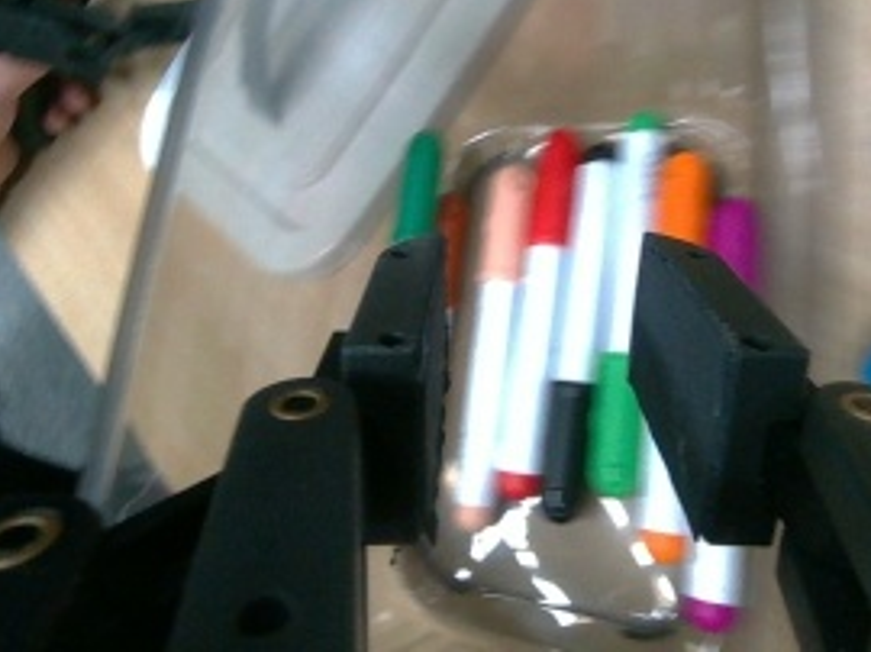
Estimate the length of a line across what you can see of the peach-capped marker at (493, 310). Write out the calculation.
Real size ≈ 13.8 cm
Edges: (467, 528), (511, 162)
Size in the image = √((511 − 467)² + (528 − 162)²) = 369 px
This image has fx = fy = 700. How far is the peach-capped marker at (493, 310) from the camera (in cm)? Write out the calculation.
Distance from the camera = focal length × real size ÷ size in the image = 700 × 13.8 ÷ 369 = 26.2 cm
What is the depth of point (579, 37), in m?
0.297
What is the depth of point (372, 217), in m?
0.314
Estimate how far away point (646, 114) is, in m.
0.256
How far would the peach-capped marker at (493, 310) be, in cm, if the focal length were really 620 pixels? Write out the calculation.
Distance from the camera = focal length × real size ÷ size in the image = 620 × 13.8 ÷ 369 = 23.2 cm
